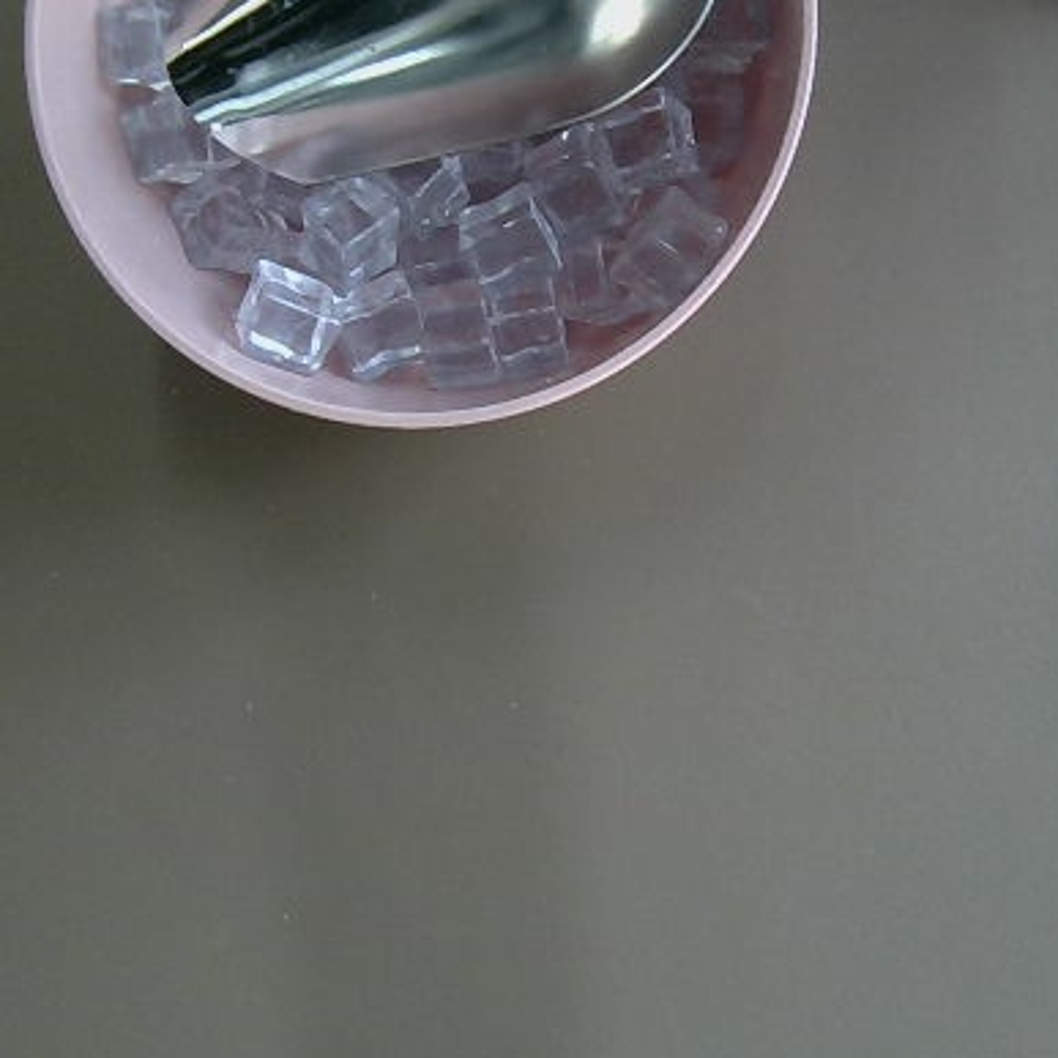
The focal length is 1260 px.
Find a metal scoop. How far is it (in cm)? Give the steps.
Location: (433, 12)
Edges: (181, 25), (698, 25)
Apparent size = 698 - 181 = 517 px
True size ≈ 14.1 cm
Distance = focal length * true size / apparent size = 1260 * 14.1 / 517 = 34.4 cm
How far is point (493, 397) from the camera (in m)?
0.339
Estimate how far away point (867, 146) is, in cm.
41.2
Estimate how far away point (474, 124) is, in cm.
33.6
